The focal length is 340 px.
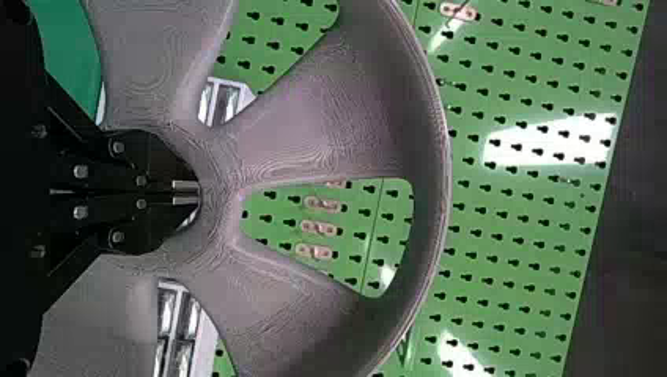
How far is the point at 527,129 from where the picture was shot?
2.389ft

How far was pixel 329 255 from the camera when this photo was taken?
713mm

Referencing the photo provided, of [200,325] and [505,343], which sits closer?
[200,325]

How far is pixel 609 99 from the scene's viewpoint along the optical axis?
73.7 centimetres

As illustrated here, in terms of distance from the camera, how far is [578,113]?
2.408 feet

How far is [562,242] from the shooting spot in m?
0.748

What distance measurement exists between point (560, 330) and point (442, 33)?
2.322 feet

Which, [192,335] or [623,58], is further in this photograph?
[623,58]

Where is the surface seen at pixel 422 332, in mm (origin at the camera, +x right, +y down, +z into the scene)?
(196, 309, 737)

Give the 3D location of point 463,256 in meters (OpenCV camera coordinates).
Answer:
(0.284, 0.144, 0.734)

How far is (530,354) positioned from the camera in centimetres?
75.8

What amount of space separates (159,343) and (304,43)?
23.90 inches

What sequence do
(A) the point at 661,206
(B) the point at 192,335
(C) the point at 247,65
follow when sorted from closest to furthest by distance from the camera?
(B) the point at 192,335, (C) the point at 247,65, (A) the point at 661,206

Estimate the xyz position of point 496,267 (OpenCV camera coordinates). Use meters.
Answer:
(0.359, 0.169, 0.741)

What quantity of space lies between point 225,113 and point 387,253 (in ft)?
1.402

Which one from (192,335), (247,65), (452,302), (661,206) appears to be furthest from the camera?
(661,206)

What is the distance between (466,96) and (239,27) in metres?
0.487

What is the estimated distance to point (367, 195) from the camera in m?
0.712

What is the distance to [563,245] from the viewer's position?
751 millimetres

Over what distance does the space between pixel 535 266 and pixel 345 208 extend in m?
0.449

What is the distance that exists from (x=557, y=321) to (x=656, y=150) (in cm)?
48.4

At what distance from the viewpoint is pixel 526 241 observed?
742mm
